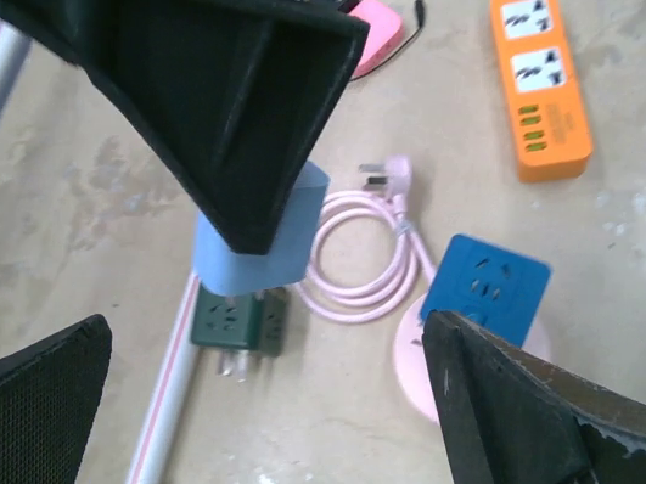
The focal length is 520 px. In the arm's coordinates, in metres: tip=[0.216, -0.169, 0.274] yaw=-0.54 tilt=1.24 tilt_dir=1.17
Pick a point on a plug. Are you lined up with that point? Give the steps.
Plug: pixel (293, 258)
Where the gripper would land if lowered straight down: (417, 389)
Error right in the image ≈ -0.007 m
Error up in the image ≈ 0.029 m
Image right, in the arm's axes = (cos(yaw), sin(yaw)) = (cos(-0.54), sin(-0.54)) = (0.858, -0.514)
Image up, in the arm's axes = (-sin(yaw), cos(yaw)) = (0.514, 0.858)
Move = error right × image right + error up × image up = -0.007 × (0.858, -0.514) + 0.029 × (0.514, 0.858) = (0.009, 0.028) m
Goal = tip + move = (0.216, -0.169) + (0.009, 0.028) = (0.225, -0.141) m
Distance to move = √(0.009² + 0.028²) = 0.029 m
Lined up (within 0.02 m)? 0.029 ≥ 0.02, so no
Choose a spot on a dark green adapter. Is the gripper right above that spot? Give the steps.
Dark green adapter: pixel (236, 322)
Where the gripper would land if lowered straight down: (417, 389)
Error right in the image ≈ -0.120 m
Error up in the image ≈ 0.046 m
Image right, in the arm's axes = (cos(yaw), sin(yaw)) = (cos(-0.54), sin(-0.54)) = (0.858, -0.514)
Image up, in the arm's axes = (-sin(yaw), cos(yaw)) = (0.514, 0.858)
Move = error right × image right + error up × image up = -0.120 × (0.858, -0.514) + 0.046 × (0.514, 0.858) = (-0.079, 0.101) m
Goal = tip + move = (0.216, -0.169) + (-0.079, 0.101) = (0.137, -0.068) m
Distance to move = √((-0.079)² + 0.101²) = 0.128 m
Lined up (within 0.02 m)? 0.128 ≥ 0.02, so no
